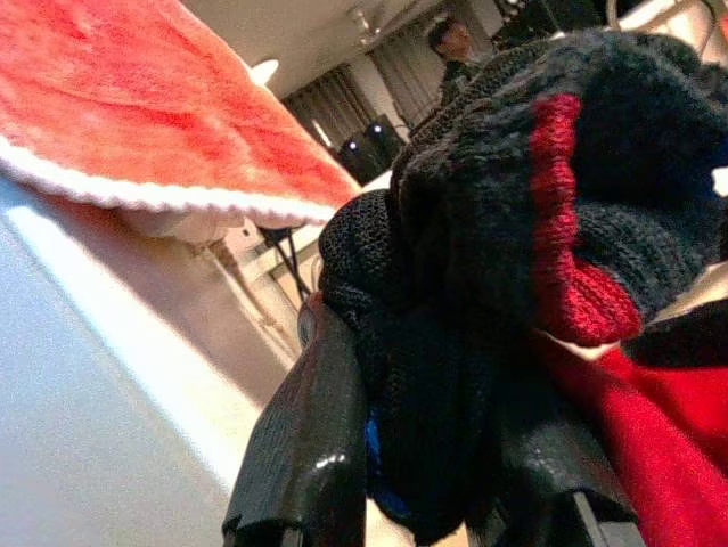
Roughly how far is the point at 22,215 from the point at 229,74 in the actual scene in millimeters? Reply in plain English. Answer: Approximately 125 millimeters.
What distance is there between the point at 574,59 and the point at 155,337 in millimeters? Reply in plain English. Answer: Somewhere around 195 millimeters.
Give me the range from the camera to the point at 155,337. Measure in millimeters. Reply in plain English. Answer: I'd say 202 millimeters.
Depth reading at the point at 229,74 in millimeters? Reply in plain English. Answer: I'd estimate 246 millimeters.
